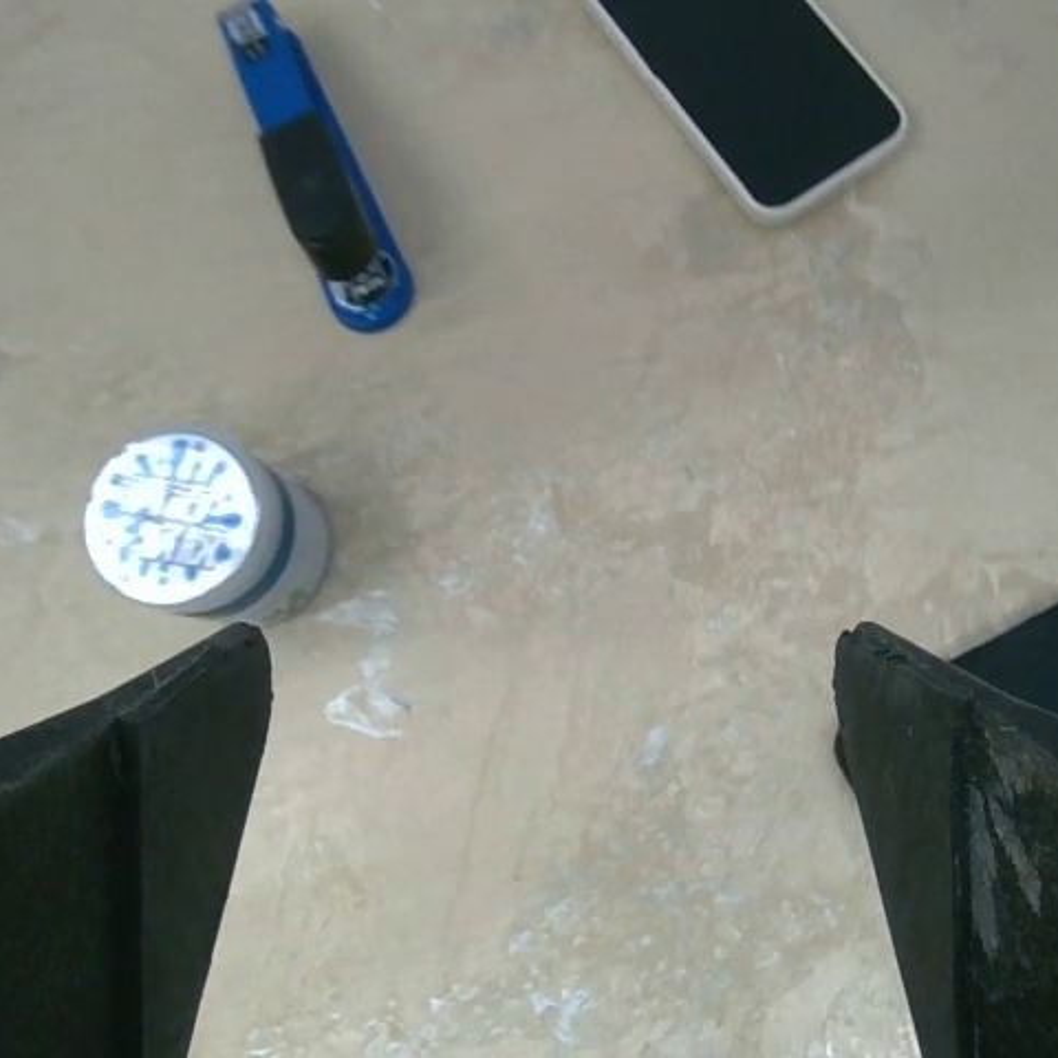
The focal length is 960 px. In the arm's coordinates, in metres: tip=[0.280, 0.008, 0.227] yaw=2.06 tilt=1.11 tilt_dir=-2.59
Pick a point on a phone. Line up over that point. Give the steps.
Phone: at (781, 104)
Where the gripper would land: (634, 704)
Error right in the image ≈ 0.065 m
Error up in the image ≈ 0.243 m
Image right, in the arm's axes = (cos(yaw), sin(yaw)) = (cos(2.06), sin(2.06)) = (-0.470, 0.883)
Image up, in the arm's axes = (-sin(yaw), cos(yaw)) = (-0.883, -0.470)
Move = error right × image right + error up × image up = 0.065 × (-0.470, 0.883) + 0.243 × (-0.883, -0.470) = (-0.245, -0.057) m
New position = tip + move = (0.280, 0.008) + (-0.245, -0.057) = (0.035, -0.049) m
Distance to move = √((-0.245)² + (-0.057)²) = 0.252 m
Lined up before the move (within 0.02 m)? 0.252 ≥ 0.02, so no
